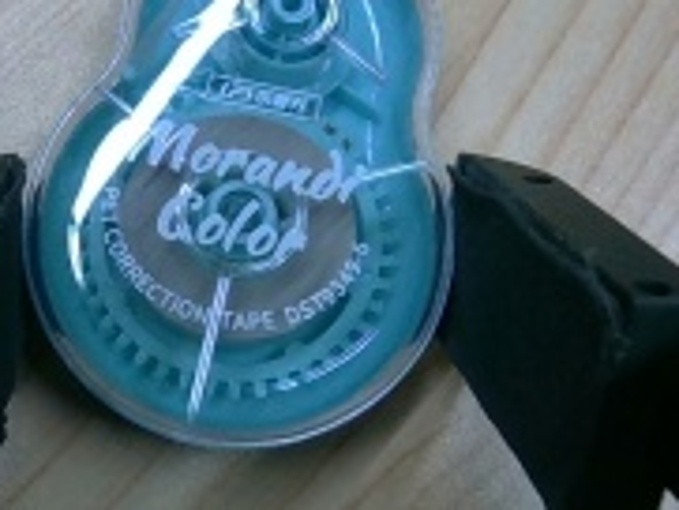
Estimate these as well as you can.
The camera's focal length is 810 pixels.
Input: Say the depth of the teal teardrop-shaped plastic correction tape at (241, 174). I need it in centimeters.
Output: 8.5
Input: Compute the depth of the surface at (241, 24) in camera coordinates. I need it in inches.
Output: 3.5
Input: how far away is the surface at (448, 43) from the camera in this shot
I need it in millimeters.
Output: 121
